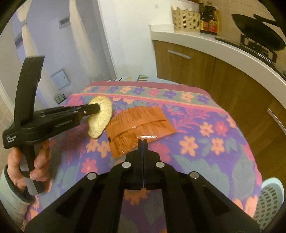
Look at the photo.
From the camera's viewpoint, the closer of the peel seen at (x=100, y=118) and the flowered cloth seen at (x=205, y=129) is the flowered cloth.
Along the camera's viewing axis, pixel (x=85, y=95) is 12.0 inches out.
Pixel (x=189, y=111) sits 7.7 inches from the camera.
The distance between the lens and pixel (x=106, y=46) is 19.7 inches.
